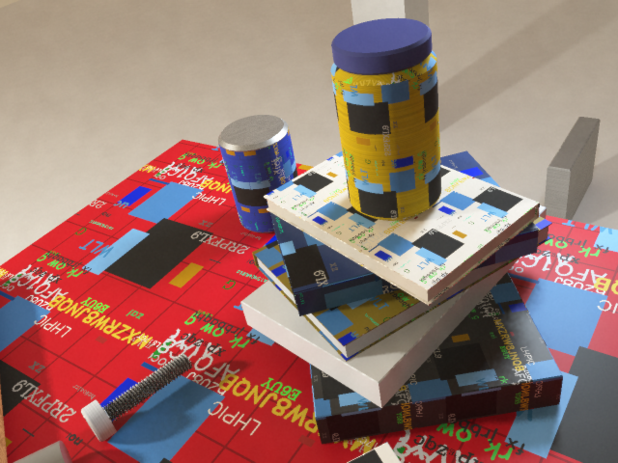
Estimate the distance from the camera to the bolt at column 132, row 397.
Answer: 48.8cm
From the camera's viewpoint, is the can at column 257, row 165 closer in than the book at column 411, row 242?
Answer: Nope
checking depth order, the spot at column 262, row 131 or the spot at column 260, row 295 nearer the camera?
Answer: The spot at column 260, row 295
